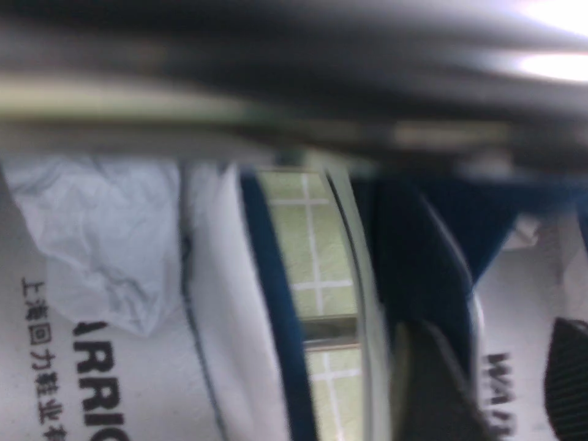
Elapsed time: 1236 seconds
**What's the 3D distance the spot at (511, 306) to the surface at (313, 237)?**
Around 4.5 inches.

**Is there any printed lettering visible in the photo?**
Yes, there is printed lettering visible.

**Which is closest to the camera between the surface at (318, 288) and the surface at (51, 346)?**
The surface at (51, 346).

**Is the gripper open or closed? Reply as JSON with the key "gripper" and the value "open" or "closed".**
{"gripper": "open"}

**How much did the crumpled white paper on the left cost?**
Can't tell from the photo.

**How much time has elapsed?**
1236 seconds

